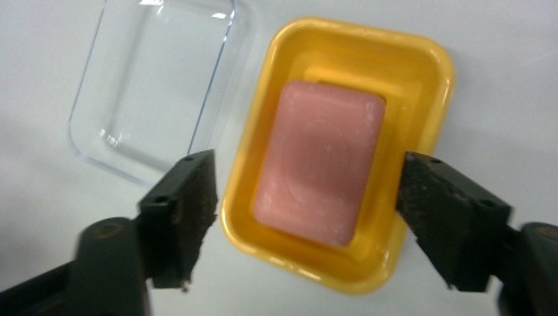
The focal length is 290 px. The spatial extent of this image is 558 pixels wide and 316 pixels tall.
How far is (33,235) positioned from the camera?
238 mm

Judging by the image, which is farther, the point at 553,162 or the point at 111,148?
the point at 111,148

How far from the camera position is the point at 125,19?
219 millimetres

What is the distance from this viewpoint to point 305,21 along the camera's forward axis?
0.147m

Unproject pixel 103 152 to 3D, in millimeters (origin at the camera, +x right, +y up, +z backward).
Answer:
(-137, 4, -222)

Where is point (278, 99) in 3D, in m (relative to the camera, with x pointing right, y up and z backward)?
(0.000, 0.033, -0.163)

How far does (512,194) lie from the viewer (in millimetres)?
154

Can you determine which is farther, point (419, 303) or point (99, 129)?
point (99, 129)

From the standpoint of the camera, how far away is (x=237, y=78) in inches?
7.68

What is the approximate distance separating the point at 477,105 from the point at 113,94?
24.7 cm

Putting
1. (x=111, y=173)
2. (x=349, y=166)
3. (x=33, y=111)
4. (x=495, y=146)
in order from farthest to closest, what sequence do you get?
(x=33, y=111)
(x=111, y=173)
(x=495, y=146)
(x=349, y=166)

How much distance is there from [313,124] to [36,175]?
0.244 meters

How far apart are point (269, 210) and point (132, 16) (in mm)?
186

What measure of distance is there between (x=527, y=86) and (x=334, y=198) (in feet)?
0.402

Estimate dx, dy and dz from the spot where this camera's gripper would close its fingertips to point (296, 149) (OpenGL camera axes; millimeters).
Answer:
(0, 11, -30)

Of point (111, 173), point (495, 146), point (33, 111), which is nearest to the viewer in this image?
point (495, 146)

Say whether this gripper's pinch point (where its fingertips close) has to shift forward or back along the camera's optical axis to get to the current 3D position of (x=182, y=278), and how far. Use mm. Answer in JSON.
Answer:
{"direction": "back", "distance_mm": 39}

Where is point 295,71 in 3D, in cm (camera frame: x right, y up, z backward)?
(1.0, 5.0, -16.8)

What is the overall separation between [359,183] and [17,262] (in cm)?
29.1

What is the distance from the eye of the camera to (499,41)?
0.514ft

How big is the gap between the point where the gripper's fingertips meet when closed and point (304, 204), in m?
0.033

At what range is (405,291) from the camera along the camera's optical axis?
0.166 metres

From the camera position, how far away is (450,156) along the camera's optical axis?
6.37 inches

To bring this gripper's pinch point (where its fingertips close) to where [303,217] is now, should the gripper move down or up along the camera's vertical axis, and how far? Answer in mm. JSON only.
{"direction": "down", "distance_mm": 23}

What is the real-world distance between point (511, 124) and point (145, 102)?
0.770ft

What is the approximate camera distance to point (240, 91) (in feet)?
0.638

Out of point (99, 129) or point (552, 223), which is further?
point (99, 129)
